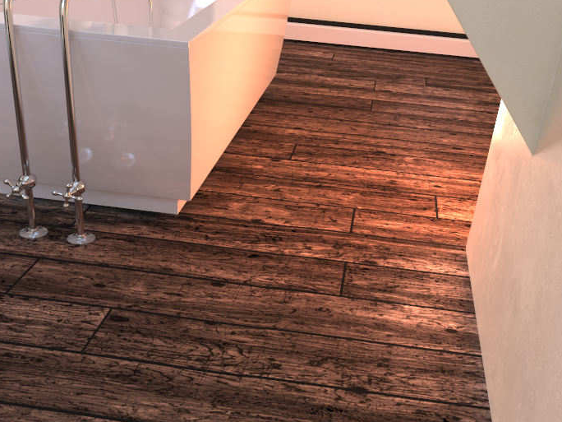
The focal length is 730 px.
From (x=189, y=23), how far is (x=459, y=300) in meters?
1.16

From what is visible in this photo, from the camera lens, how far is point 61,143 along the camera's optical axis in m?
2.31

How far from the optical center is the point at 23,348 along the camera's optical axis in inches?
71.0

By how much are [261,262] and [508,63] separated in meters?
1.01

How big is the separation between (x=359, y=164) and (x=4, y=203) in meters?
1.40

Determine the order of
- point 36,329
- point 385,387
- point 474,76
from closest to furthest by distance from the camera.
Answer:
point 385,387, point 36,329, point 474,76

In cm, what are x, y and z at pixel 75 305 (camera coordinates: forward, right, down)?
(198, -56, 26)

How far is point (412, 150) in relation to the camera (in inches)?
129

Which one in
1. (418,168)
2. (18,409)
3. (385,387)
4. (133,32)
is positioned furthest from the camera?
(418,168)

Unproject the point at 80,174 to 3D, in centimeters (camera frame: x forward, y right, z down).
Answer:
(221, -61, -11)

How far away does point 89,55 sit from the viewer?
2065 millimetres

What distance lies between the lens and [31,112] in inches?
87.9

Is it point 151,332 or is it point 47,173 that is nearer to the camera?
point 151,332

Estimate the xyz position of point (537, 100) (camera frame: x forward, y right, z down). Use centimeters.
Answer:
(157, 56, -24)

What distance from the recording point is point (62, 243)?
2291mm

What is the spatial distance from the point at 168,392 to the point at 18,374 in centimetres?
36

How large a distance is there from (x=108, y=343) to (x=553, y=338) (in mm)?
1084

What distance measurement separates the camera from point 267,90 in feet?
13.2

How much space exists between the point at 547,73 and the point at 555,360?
0.64 metres

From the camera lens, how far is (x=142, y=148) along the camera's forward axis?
226 cm

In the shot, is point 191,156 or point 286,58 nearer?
point 191,156

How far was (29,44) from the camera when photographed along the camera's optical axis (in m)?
2.07

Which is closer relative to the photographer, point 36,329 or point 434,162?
point 36,329
